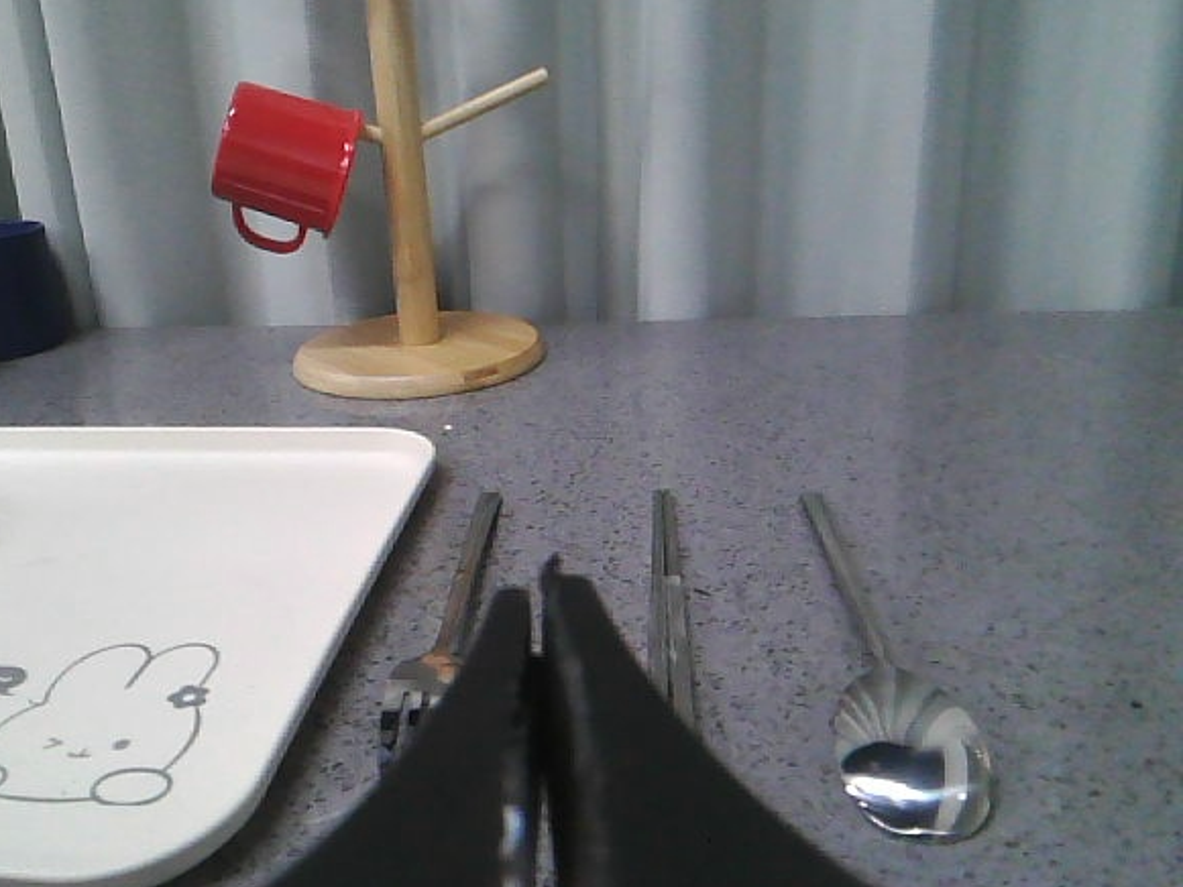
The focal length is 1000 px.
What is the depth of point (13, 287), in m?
0.64
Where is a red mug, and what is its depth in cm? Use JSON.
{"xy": [284, 157], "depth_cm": 51.9}
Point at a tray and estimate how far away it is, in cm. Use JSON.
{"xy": [113, 645], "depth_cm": 32.4}
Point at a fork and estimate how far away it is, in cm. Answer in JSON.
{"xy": [420, 680], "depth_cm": 26.6}
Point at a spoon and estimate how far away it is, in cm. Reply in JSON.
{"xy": [913, 757], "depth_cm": 24.9}
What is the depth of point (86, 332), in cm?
70.3
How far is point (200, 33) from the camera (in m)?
0.66
